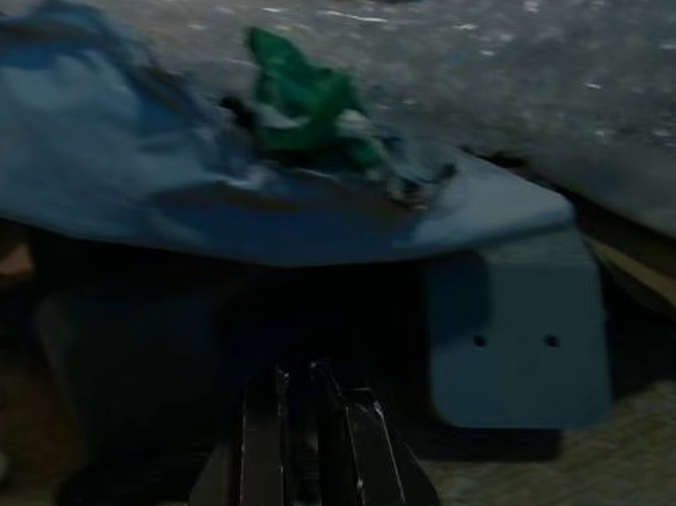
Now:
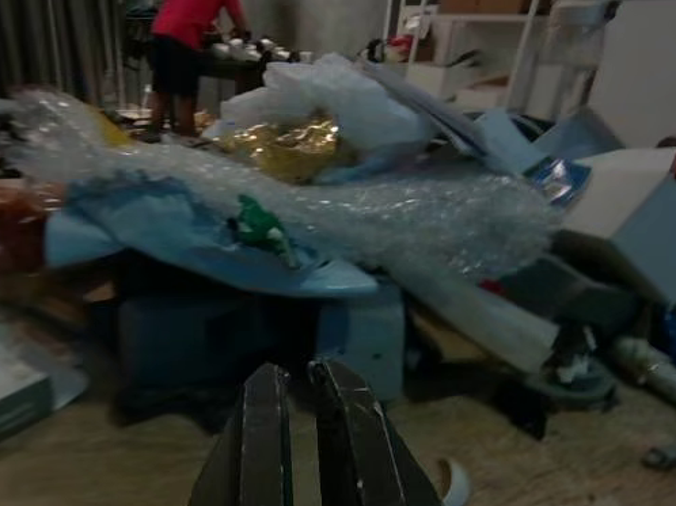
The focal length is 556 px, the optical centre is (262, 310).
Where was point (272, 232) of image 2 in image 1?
[346, 120]
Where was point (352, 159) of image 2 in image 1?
out of view
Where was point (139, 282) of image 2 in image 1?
[65, 254]
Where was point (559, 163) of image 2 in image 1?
out of view
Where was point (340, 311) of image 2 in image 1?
[469, 267]
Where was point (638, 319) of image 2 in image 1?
out of view
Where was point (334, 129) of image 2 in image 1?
out of view
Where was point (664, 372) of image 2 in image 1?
out of view
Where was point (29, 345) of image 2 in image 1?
out of view
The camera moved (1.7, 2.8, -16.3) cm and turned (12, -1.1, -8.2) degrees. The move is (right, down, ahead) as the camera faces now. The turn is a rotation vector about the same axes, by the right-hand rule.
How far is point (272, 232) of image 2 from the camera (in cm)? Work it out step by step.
In image 1: (346, 120)
Lens distortion: small
Without the rotation = (346, 120) rotated by (-12, 1.1, 8.2) degrees = (370, 256)
Shift in x = 370 - 272 = 98 px
Pixels from centre = 370 - 262 = 108 px
Depth = (focal length * move right - pixels from centre * move ahead) / shift = (556 * 1.7 - 108 * (-16.3)) / 98 = (945.2 - (-1760.4)) / 98 = 2705.6 / 98 = 27.6 cm
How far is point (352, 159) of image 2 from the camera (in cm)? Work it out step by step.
In image 1: out of view, so can't triangulate
Depth by eye ≈ 37.9 cm
